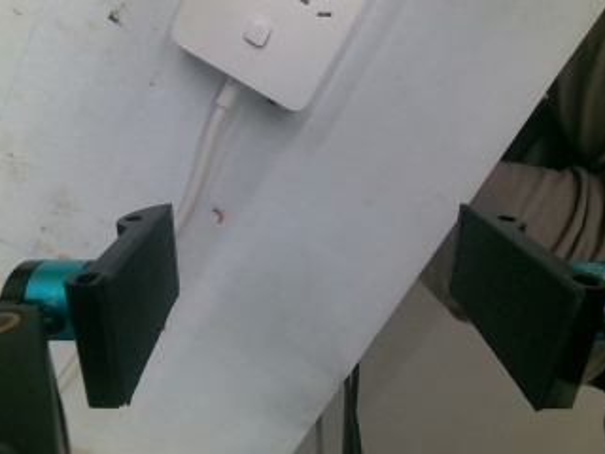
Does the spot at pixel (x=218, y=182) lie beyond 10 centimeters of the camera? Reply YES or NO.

YES

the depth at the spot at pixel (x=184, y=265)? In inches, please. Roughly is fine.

The spot at pixel (x=184, y=265) sits about 11 inches away.

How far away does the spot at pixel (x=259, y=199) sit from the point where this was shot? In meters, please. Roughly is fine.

Close to 0.27 meters.

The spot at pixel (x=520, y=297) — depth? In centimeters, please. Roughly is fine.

Around 9 centimeters.

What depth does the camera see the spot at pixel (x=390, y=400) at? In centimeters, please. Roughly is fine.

I'd estimate 116 centimeters.

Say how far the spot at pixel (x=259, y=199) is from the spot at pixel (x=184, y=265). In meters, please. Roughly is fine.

Roughly 0.07 meters in a straight line.

